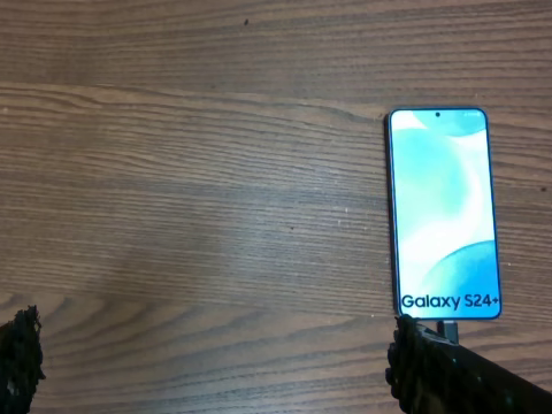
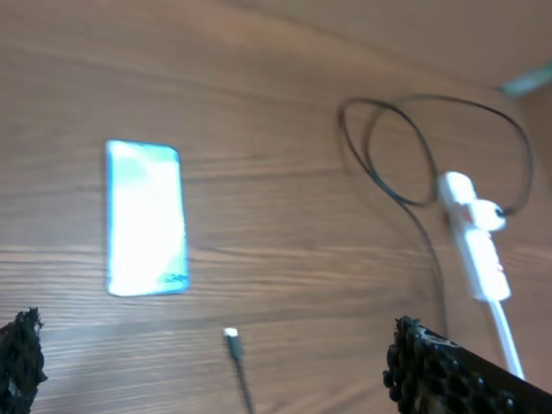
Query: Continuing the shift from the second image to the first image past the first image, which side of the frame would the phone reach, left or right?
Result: right
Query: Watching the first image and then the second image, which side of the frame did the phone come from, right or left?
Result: right
